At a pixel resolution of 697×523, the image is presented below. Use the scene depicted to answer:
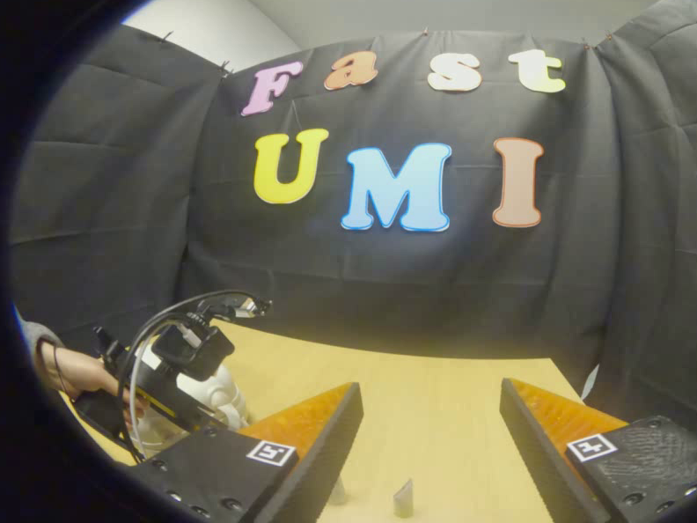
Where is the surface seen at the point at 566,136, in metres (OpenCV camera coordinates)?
(0.638, -0.453, 0.593)

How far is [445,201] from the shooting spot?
76.1cm

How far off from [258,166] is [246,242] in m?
0.335

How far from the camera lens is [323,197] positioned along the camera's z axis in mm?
924

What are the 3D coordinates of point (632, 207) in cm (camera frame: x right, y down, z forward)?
(76.5, -17.7, 46.5)

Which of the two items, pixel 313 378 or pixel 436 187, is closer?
pixel 313 378

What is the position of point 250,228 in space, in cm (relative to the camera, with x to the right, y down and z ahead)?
(-39.2, -13.9, 105.3)

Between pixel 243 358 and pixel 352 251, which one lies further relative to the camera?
pixel 352 251

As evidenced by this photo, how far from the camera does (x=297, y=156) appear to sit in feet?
3.170

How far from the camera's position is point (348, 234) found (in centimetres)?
89.0

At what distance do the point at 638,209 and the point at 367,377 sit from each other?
0.885 metres

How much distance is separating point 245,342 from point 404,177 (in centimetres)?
73.7

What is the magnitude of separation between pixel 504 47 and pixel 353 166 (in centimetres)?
79.8

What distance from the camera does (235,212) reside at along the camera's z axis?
1.083m

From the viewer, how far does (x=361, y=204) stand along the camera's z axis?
0.870 meters

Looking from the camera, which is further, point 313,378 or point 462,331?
point 462,331

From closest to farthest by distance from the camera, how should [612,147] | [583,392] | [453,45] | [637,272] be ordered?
[637,272], [612,147], [583,392], [453,45]

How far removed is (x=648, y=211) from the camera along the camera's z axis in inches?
15.85

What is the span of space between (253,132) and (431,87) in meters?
0.752

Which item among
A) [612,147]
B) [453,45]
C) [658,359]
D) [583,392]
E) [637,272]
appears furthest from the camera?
[453,45]

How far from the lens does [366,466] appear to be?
1.089 ft

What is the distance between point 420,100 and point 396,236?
53.2 centimetres

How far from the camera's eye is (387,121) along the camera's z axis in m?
0.827
